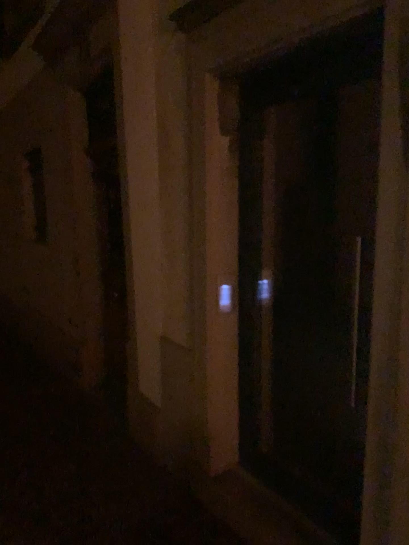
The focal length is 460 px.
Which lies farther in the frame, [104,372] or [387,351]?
[104,372]

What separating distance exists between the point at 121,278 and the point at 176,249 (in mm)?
1427

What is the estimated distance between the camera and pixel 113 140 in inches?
131

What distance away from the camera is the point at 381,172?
1332 mm

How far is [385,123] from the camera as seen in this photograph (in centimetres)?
131

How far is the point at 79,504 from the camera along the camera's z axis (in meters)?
2.43

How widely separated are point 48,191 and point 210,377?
293cm

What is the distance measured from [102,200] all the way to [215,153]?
6.03 ft

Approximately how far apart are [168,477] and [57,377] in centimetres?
222

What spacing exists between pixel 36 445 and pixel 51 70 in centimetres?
293

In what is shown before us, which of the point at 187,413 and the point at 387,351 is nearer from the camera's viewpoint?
the point at 387,351

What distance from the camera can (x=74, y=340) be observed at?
4.31m

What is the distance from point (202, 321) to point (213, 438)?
1.97ft

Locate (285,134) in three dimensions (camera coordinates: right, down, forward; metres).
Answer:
(0.35, -0.56, 1.94)

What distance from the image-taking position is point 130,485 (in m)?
2.58

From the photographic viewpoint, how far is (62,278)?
4434mm

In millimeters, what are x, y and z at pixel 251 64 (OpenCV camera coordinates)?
(192, -814, 1845)

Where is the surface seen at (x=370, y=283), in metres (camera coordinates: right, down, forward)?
(0.51, 0.05, 1.40)

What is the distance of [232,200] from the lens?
7.21ft

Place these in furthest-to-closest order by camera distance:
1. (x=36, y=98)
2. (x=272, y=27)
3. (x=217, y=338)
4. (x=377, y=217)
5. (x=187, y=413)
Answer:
(x=36, y=98)
(x=187, y=413)
(x=217, y=338)
(x=272, y=27)
(x=377, y=217)

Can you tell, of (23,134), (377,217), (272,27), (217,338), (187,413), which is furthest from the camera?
(23,134)

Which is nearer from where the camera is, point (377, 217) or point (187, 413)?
point (377, 217)

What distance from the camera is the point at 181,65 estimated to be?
2230mm
